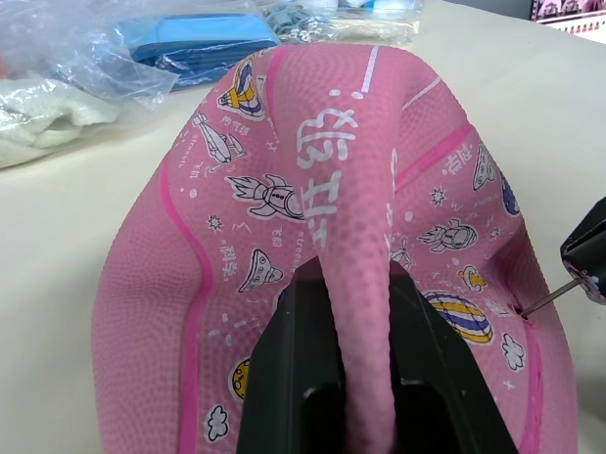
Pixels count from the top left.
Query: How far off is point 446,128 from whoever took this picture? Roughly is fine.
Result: 11cm or so.
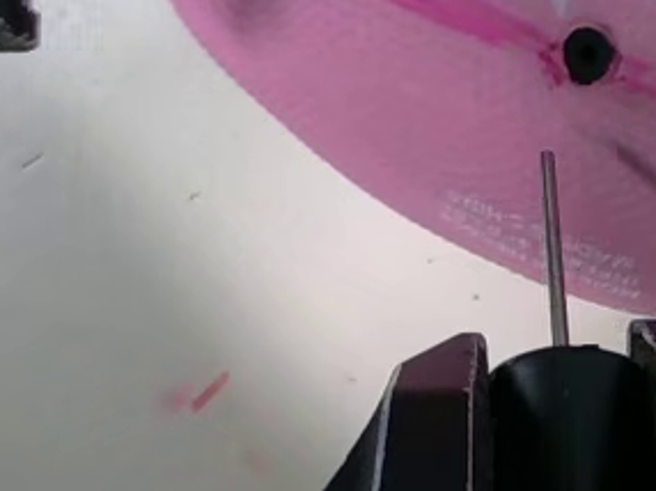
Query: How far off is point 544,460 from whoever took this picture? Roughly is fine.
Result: 8cm or so.
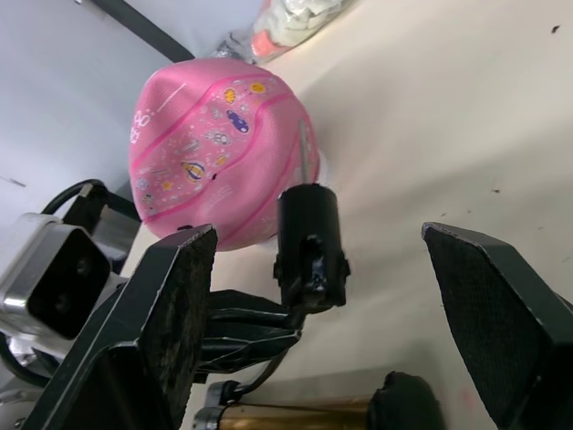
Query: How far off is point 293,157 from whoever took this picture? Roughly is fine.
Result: 27cm or so.
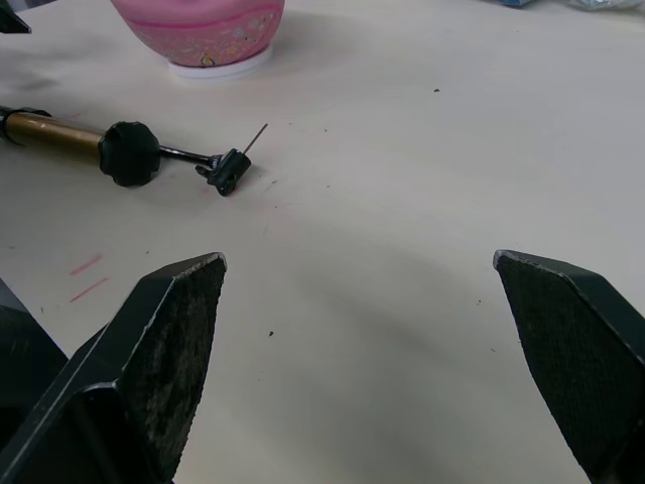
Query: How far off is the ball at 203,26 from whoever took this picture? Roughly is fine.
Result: 35cm or so.
